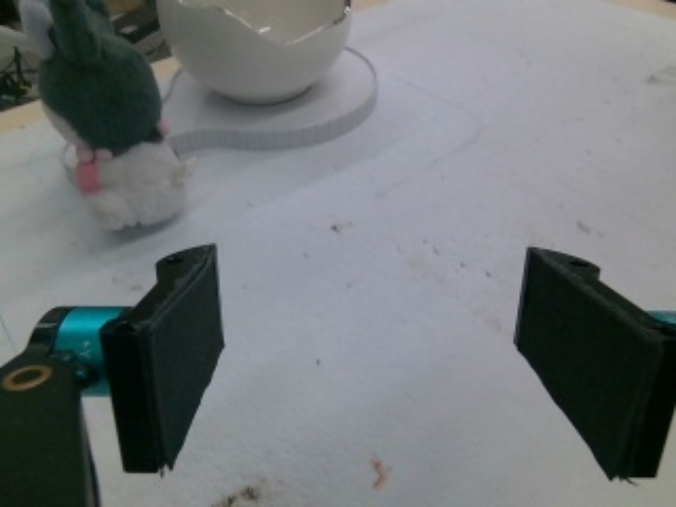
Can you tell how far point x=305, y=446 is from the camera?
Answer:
18.3 centimetres.
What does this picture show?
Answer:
Two black gripper fingers reach over a pale tabletop, with a green and white plush toy and a white bowl with a jagged rim behind them.
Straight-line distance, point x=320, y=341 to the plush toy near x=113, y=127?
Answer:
15.0 centimetres.
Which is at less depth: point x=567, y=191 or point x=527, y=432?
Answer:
Point x=527, y=432.
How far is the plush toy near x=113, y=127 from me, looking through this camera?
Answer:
22.9 centimetres.
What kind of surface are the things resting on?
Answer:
They are on a white, slightly dirty tabletop.
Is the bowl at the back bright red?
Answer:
No, it's white.
